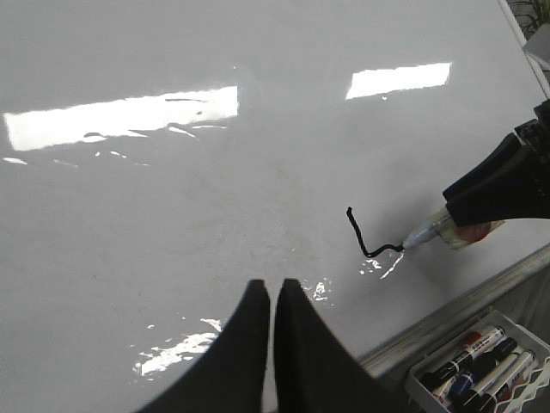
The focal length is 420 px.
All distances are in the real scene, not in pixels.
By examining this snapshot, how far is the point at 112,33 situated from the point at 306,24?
177 millimetres

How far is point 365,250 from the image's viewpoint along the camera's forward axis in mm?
341

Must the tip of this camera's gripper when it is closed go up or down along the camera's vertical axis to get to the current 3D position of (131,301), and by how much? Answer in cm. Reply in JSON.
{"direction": "down", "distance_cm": 3.1}

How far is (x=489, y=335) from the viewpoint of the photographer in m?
0.56

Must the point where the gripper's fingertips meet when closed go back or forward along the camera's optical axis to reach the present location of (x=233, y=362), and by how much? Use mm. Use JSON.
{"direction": "back", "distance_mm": 43}

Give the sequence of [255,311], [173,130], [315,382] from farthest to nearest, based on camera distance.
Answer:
[173,130], [255,311], [315,382]

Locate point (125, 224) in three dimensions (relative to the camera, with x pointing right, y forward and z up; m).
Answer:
(-0.090, 0.255, -0.021)

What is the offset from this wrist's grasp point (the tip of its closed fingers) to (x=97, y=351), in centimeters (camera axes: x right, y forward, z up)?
(-9.4, 11.2, -5.3)

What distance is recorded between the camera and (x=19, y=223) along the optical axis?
0.23 meters

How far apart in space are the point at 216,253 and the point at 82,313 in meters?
0.09

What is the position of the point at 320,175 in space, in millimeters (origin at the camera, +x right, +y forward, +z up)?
(37, 342, 12)

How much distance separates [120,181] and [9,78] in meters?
0.09

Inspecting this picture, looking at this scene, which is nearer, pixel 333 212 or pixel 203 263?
pixel 203 263

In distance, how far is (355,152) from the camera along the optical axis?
370 mm

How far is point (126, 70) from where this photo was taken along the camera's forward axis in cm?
28.7

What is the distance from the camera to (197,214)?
28.0 centimetres

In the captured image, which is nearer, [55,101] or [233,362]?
[233,362]

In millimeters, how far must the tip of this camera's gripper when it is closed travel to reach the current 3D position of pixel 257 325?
31

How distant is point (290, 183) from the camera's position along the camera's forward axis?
0.33m

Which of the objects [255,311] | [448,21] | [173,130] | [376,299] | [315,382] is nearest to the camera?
[315,382]

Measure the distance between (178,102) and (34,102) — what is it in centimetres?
8.7

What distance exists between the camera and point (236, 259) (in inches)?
11.17

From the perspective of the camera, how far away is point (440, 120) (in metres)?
0.45

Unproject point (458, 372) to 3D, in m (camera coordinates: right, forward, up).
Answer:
(0.214, 0.500, -0.213)

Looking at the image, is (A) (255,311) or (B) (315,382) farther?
(A) (255,311)

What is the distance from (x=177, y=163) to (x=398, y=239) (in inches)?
7.83

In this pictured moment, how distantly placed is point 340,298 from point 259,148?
127 millimetres
